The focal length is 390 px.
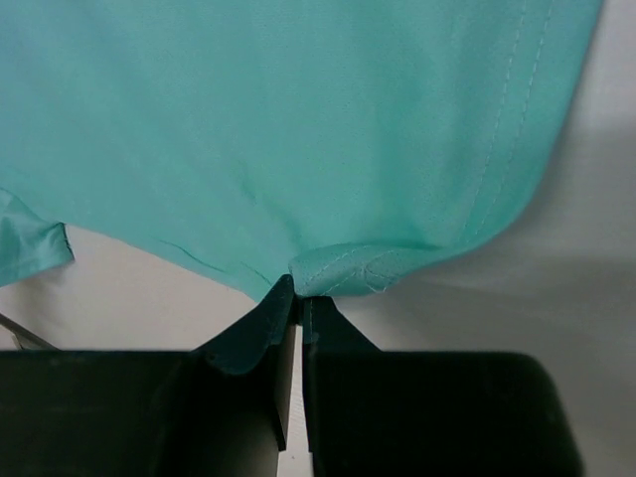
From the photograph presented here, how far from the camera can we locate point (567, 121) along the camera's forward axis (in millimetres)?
111

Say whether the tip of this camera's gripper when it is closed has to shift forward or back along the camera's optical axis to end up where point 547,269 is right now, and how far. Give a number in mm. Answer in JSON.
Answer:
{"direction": "back", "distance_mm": 21}

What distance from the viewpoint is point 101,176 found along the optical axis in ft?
0.900

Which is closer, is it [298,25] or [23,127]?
[298,25]

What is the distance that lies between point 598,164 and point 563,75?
28 mm

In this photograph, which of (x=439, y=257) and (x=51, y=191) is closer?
(x=439, y=257)

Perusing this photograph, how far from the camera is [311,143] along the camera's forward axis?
162mm

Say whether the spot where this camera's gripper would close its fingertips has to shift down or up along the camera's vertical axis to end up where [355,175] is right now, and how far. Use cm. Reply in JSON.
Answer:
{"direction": "up", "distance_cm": 4.4}

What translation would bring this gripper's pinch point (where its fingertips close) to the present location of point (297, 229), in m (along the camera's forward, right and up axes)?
(0.033, -0.003, 0.024)

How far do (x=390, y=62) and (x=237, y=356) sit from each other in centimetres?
10.8

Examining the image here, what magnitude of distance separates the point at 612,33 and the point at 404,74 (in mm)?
56

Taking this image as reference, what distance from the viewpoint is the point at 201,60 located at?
17.7cm

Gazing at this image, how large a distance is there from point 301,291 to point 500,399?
0.334ft

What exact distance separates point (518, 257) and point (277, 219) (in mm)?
105

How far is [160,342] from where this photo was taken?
0.317 m

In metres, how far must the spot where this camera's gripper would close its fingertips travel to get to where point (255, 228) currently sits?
0.062

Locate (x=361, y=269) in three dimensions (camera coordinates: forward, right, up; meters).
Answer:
(0.144, 0.016, -0.009)

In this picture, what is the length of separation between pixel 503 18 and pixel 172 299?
0.255 metres

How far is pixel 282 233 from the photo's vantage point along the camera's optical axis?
7.43 inches

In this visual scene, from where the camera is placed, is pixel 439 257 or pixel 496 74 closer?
pixel 496 74

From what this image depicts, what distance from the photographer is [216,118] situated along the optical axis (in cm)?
18.7

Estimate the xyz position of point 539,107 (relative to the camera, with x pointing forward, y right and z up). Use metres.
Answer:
(0.111, 0.063, 0.039)

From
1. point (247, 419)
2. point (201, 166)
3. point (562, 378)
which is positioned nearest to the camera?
point (247, 419)

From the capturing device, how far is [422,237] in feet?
0.476

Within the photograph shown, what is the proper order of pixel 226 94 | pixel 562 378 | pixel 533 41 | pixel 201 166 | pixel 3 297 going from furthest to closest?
pixel 3 297 > pixel 201 166 > pixel 226 94 > pixel 562 378 > pixel 533 41

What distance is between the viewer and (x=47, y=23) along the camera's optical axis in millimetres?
234

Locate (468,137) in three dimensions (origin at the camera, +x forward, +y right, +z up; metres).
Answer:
(0.124, 0.048, 0.034)
